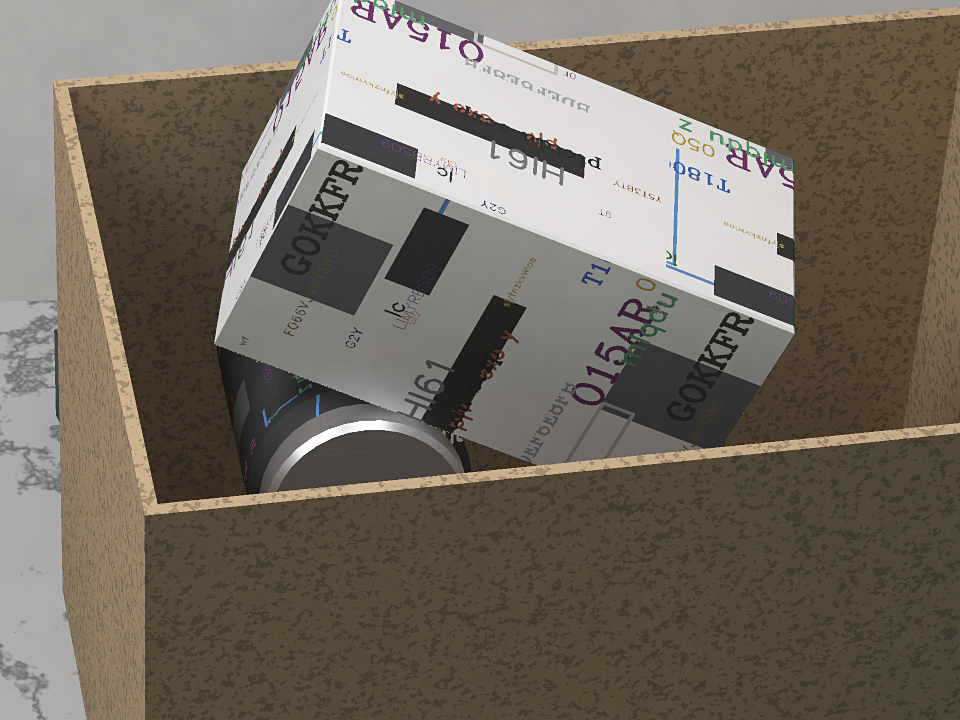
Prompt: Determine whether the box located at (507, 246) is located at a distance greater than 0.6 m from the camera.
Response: yep

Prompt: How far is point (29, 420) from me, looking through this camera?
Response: 1.51 m

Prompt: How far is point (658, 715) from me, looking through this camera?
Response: 1.25 m

